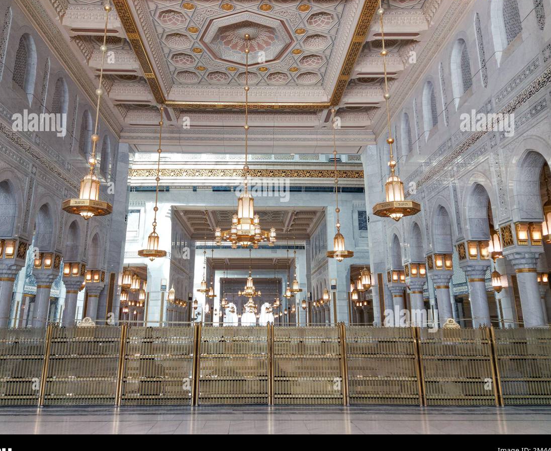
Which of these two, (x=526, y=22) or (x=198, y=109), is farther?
(x=198, y=109)

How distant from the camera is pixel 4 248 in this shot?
797 centimetres

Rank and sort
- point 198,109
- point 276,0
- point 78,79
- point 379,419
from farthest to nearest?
point 198,109, point 78,79, point 276,0, point 379,419

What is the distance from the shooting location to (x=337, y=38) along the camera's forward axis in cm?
993

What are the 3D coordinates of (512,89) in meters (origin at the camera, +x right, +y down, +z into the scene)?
(3.80, -2.20, 6.95)

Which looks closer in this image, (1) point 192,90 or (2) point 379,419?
(2) point 379,419

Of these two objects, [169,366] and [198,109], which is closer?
[169,366]

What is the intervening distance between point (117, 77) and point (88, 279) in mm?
5885

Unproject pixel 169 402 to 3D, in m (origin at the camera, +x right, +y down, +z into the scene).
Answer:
(-1.39, 2.30, 5.63)

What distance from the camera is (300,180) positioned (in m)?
19.0

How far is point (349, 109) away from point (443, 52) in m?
4.22

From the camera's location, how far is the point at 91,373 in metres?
5.65

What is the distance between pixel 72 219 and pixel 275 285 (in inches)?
1383

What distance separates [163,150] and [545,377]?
39.7ft

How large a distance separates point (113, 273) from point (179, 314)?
11.9 metres

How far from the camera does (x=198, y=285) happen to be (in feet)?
101

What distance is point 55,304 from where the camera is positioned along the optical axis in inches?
817

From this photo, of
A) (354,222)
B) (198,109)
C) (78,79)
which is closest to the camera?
(78,79)

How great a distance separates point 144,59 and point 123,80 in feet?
7.46

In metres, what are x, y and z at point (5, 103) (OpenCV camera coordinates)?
(-4.80, -2.16, 7.40)

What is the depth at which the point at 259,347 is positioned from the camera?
5.92m

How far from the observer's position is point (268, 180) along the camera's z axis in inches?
744

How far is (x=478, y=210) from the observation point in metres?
8.54
